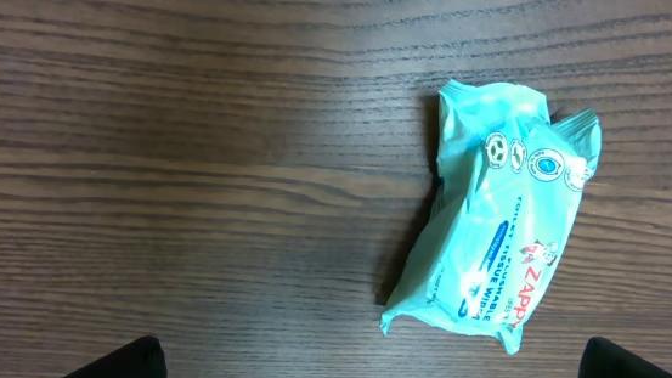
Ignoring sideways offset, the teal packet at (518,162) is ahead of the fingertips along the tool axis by 0.083m.
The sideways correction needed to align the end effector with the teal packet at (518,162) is 0.062m right.
